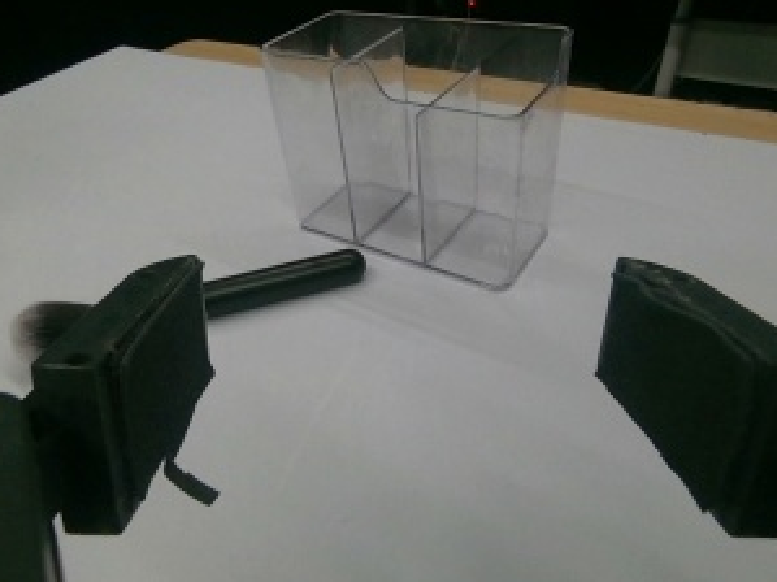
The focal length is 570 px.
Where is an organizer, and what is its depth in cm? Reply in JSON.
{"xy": [422, 144], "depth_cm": 23.2}
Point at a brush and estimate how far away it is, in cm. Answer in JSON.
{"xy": [266, 284], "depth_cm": 26.8}
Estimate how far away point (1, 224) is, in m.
0.360
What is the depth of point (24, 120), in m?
0.496
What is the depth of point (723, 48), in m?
1.404
